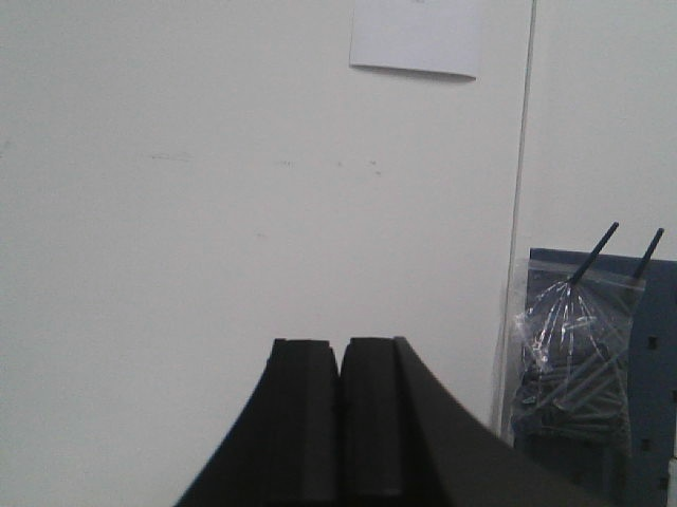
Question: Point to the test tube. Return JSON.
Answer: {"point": null}

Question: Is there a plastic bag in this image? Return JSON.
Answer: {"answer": true}

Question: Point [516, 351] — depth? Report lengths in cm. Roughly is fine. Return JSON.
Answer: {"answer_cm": 81}

